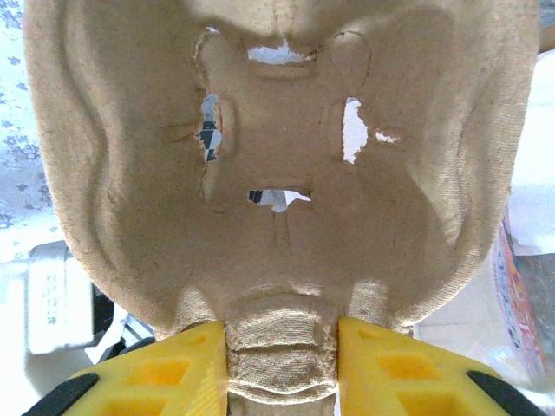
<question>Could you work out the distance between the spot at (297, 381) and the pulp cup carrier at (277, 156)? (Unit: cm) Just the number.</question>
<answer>6.4</answer>
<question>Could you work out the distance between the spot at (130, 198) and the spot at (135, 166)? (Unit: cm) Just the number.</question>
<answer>0.8</answer>
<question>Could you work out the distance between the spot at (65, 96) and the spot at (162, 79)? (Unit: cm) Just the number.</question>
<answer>2.5</answer>
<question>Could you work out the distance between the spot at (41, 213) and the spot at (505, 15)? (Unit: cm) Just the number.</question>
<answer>65.8</answer>
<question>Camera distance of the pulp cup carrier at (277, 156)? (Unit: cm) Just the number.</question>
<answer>10.7</answer>
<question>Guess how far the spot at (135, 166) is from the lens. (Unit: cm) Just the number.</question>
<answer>8.4</answer>
